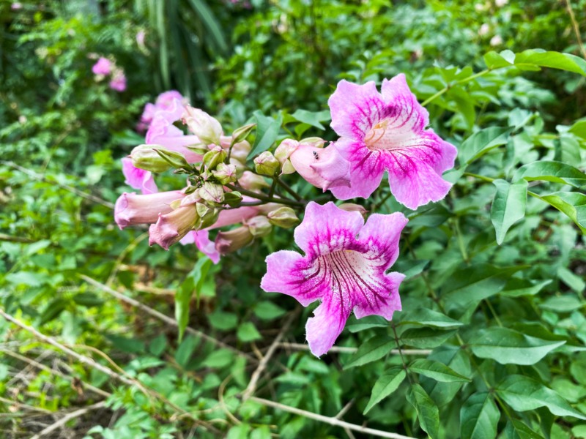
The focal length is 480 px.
### The flower bud seen at (172,226): how wide in mm?
15

### Based on this photo, what's the distance between the flower petal seen at (327,229) and the green leaf seen at (510,346) in mm?
117

### Tell me how far into the scene the flower bud seen at (172,226) sits, measured from the camera. Give it in mm.
219

### How long is the green leaf seen at (510,346) at its longest point in mm?
49

